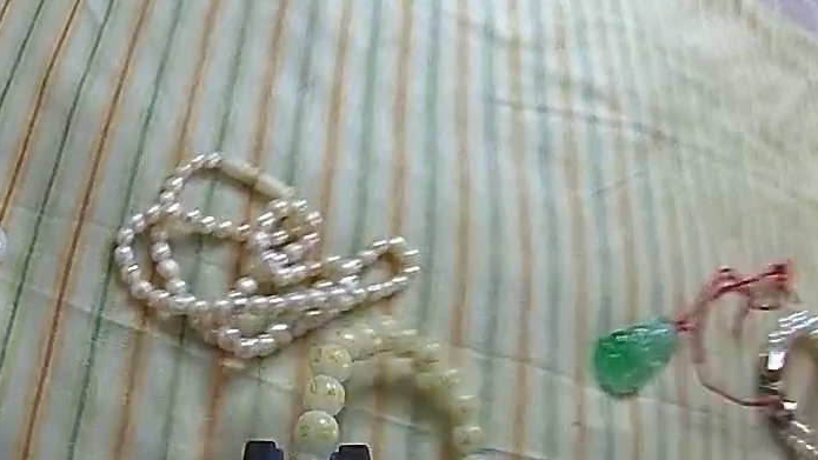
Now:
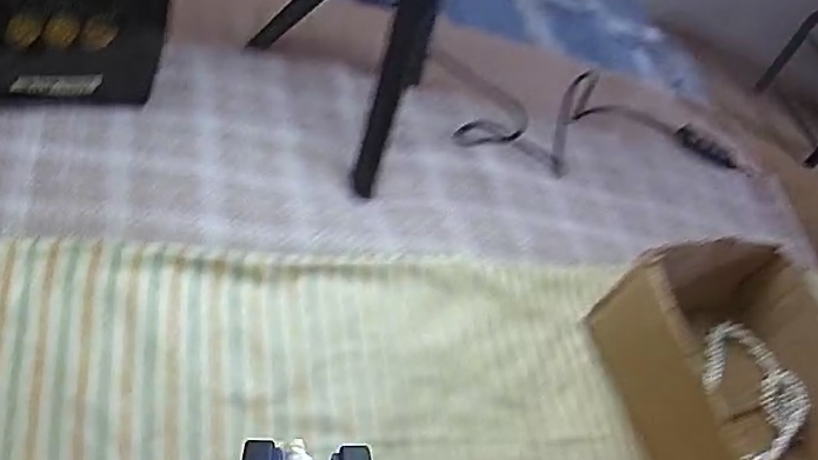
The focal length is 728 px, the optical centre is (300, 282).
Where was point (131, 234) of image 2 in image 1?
out of view
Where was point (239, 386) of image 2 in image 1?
[490, 18]
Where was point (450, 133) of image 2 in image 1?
out of view
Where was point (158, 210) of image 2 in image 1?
out of view
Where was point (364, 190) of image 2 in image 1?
out of view
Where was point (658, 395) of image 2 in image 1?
out of view
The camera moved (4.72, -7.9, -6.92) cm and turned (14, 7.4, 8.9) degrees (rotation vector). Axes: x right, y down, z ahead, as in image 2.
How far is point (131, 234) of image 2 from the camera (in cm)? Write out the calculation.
Same point in image 1: out of view, so can't triangulate
Depth ≈ 33.5 cm
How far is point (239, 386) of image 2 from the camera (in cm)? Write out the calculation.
Same point in image 1: (490, 18)
Lens distortion: too large to triangulate
Depth ≈ 30.5 cm
